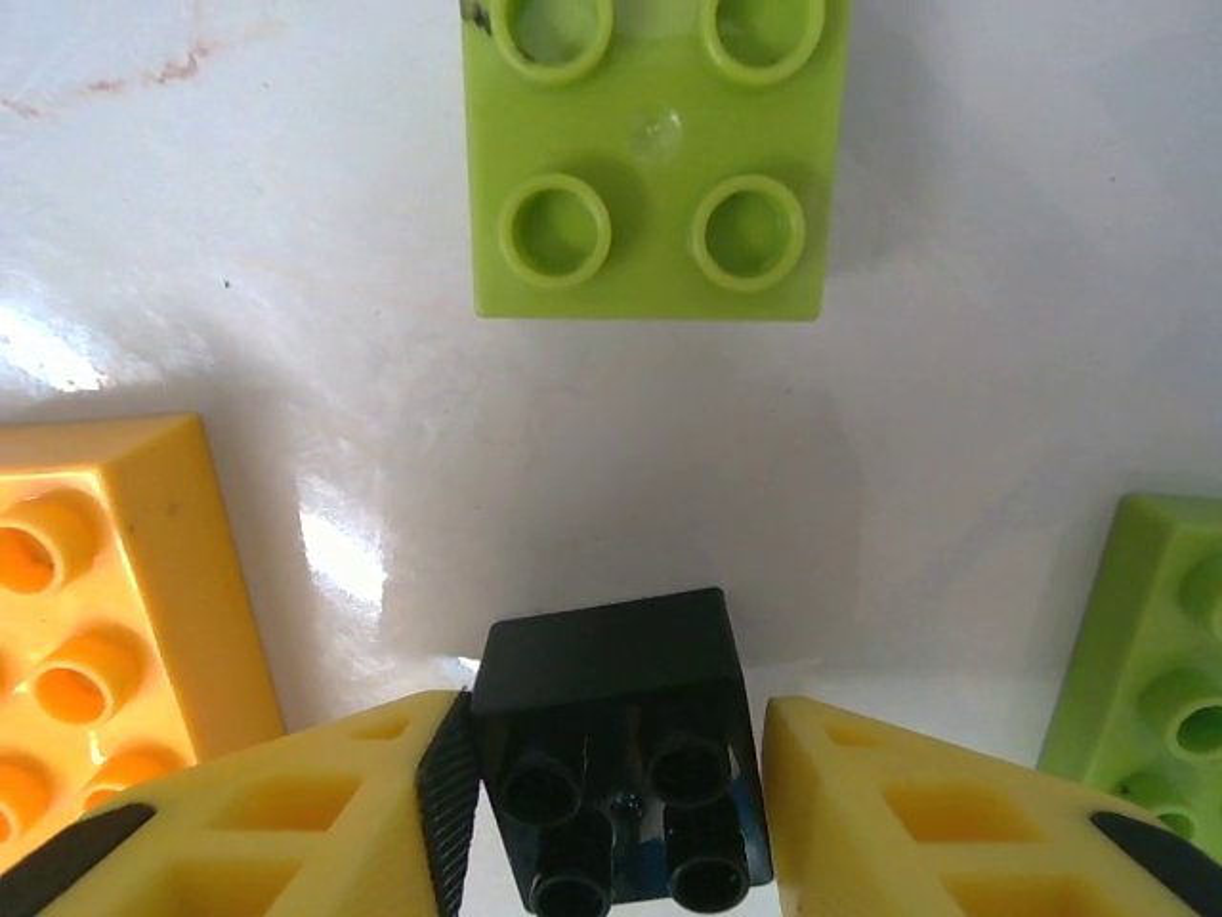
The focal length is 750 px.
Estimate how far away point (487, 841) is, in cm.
11.4
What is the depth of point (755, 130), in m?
0.06
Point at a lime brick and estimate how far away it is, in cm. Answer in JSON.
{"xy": [657, 172], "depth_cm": 6.2}
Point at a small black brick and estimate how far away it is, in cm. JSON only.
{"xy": [608, 667], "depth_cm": 8.6}
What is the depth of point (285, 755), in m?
0.07
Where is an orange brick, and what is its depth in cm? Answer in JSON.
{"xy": [96, 591], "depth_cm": 7.9}
